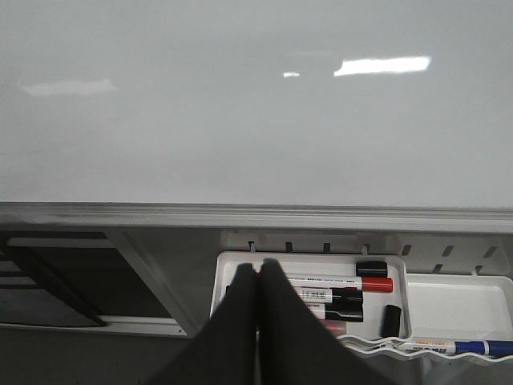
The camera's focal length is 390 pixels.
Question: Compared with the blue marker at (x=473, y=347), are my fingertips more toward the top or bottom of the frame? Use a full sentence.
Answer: The fingertips are closer to the top edge than the blue marker at (x=473, y=347).

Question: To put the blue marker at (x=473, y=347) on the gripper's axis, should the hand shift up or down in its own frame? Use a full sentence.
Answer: In the tool frame, pointing straight at the blue marker at (x=473, y=347) requires the gripper to move down.

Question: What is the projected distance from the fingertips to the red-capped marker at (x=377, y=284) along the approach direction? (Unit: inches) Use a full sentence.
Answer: Counting only the direction the gripper points, the red-capped marker at (x=377, y=284) is ahead of the jaw tips by 9.4 inches.

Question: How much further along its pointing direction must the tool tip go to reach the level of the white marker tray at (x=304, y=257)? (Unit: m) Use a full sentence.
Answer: The forward distance from the fingertips along the gripper's pointing direction to the white marker tray at (x=304, y=257) is 0.268 metres.

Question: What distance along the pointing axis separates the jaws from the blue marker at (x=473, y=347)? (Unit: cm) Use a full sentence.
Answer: In the pointing direction, the distance still to close between the jaws and the blue marker at (x=473, y=347) is 21.0 centimetres.

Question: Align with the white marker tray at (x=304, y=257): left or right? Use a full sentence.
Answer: For alignment with the white marker tray at (x=304, y=257), the direction of travel is right.

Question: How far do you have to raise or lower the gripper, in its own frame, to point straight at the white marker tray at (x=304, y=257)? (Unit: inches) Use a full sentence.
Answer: For the arm to point straight at the white marker tray at (x=304, y=257), its up/down shift in the end effector's frame is 5.9 inches down.

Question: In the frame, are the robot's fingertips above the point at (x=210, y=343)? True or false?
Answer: True.

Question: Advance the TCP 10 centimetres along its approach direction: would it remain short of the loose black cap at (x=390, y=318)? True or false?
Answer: true

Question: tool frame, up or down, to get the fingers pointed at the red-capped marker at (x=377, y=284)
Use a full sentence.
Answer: To aim directly at the red-capped marker at (x=377, y=284), the end effector must shift, in its own frame, down.

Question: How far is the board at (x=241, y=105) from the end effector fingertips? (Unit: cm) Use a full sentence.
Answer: The board at (x=241, y=105) sits 17.9 centimetres from the gripper's fingertips.

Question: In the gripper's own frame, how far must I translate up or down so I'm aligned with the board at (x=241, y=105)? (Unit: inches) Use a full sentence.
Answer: The gripper's vertical error to the board at (x=241, y=105), expressed in its own frame, is 1.0 inches up.

